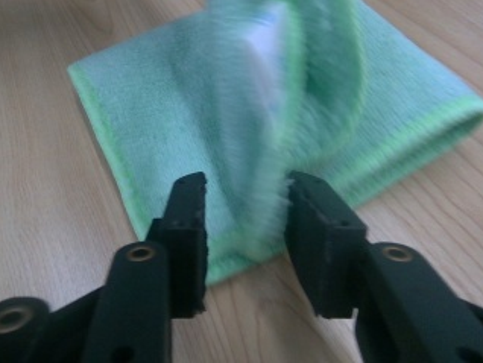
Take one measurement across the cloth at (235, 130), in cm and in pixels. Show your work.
Real span ~ 12.8 cm
Edge pixels: (118, 185), (417, 47)
Span in pixels = sqrt((417 - 118)**2 + (185 - 47)**2) = 329 px
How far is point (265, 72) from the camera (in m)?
0.097
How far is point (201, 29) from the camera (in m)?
0.153
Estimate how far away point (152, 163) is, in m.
0.139
